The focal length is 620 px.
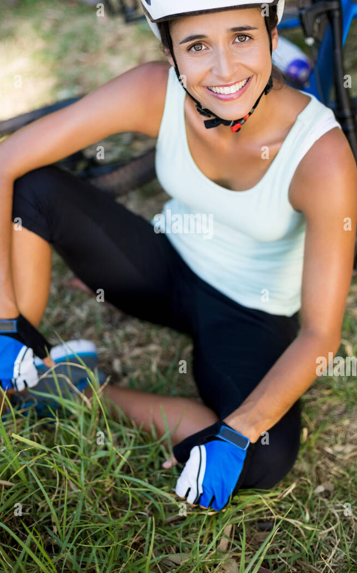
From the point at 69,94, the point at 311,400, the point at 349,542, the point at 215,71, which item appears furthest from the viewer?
the point at 69,94

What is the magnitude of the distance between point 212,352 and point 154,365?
20.2 inches

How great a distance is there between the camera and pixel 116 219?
8.16 feet

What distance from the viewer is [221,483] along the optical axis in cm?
204

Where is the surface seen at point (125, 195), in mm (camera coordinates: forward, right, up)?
(3653, -313, 537)

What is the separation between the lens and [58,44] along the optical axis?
4.73 m

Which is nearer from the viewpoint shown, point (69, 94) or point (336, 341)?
point (336, 341)

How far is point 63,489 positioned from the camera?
85.3 inches

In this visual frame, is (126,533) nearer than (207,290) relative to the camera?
Yes

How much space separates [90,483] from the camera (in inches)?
84.3

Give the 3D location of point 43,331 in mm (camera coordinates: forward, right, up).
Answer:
(3094, -667, -219)

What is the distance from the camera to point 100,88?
2245 millimetres

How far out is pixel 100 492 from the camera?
86.5 inches

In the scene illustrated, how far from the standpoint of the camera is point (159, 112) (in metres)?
2.24

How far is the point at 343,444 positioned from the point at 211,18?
1.68 m

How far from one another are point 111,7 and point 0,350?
2.46 m

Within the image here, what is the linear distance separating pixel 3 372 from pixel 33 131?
868 millimetres

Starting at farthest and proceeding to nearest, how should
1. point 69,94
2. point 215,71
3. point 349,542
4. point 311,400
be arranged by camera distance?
1. point 69,94
2. point 311,400
3. point 349,542
4. point 215,71

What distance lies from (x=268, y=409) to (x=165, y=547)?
578 mm

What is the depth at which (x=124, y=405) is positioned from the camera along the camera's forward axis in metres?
2.48

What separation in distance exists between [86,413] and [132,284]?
1.76 ft

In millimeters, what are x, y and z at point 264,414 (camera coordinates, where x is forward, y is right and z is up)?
(2079, 283, -419)

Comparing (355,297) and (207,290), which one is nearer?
(207,290)
